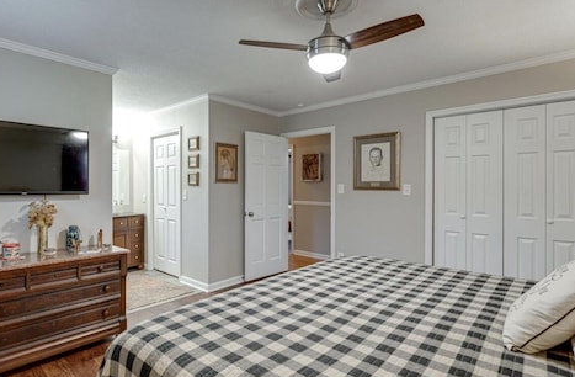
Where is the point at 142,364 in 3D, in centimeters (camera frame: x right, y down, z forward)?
(-49, 59, 106)

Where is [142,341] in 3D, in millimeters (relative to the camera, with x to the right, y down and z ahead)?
(-523, 549, 1129)

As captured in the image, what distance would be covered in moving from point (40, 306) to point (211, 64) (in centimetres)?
233

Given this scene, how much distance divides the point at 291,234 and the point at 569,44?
4.57 meters

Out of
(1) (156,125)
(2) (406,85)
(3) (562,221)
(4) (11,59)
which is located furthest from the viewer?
(1) (156,125)

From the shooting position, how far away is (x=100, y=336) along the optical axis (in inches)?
96.4

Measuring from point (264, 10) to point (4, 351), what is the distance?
276 cm

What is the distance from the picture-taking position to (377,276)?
83.4 inches

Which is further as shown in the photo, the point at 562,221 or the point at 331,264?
the point at 562,221

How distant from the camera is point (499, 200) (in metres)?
3.40

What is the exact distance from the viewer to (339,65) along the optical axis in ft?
6.53

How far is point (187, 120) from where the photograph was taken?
415 cm

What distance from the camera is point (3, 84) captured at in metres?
2.30

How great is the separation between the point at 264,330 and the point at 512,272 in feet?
9.87

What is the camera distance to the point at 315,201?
5.96 m

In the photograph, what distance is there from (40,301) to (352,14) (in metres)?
2.85

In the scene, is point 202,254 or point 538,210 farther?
point 202,254

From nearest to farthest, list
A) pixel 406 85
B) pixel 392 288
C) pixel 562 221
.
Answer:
1. pixel 392 288
2. pixel 562 221
3. pixel 406 85

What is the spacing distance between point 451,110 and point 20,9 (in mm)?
3703

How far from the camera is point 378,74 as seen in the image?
11.2 feet

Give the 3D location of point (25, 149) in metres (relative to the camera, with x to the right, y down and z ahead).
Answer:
(-2.02, -0.30, 2.35)

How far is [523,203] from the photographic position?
329 cm

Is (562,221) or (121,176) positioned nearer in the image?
(562,221)
